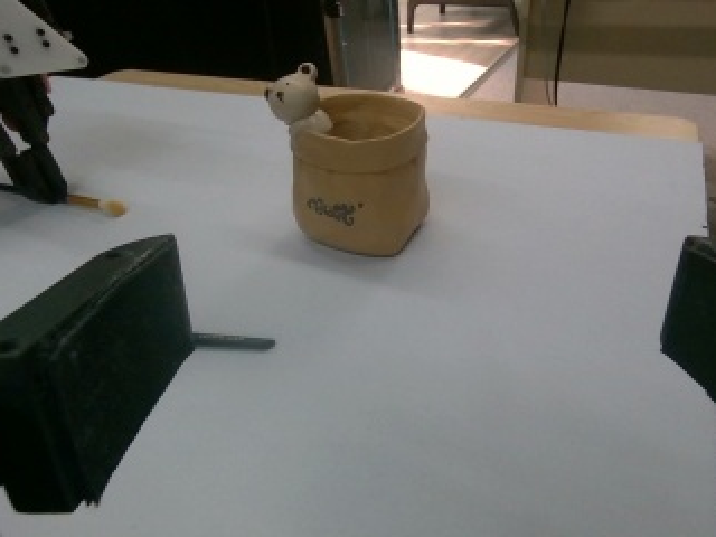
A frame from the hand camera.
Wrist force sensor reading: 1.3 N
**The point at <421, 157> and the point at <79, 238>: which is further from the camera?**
The point at <79, 238>

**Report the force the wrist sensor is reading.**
The wrist force sensor reads 1.3 N.

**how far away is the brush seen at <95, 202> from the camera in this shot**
39.0 cm

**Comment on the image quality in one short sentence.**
The image is somewhat soft and grainy, with dim indoor light and a bright patch on the floor in the background.

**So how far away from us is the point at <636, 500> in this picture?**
16.5 cm

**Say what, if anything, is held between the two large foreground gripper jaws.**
Nothing; they are open.

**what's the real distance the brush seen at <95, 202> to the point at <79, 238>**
4.1 cm

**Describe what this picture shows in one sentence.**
A tan sack-shaped pot with a small white bear on its rim stands on a white tabletop, with dark gripper fingers in the foreground, slim stick-like items on the table and part of another robotic device at the left.

